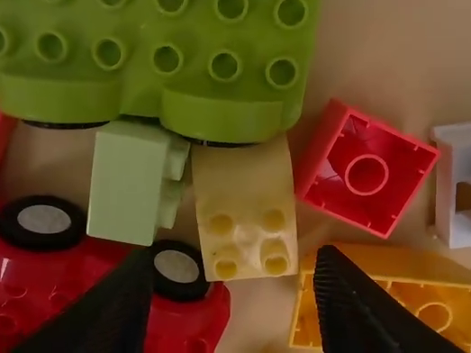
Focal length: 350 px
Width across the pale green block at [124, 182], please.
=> Approximately 2.8 cm.
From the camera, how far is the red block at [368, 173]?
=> 11.6 cm or so.
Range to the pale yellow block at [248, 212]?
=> 11.8 cm or so.
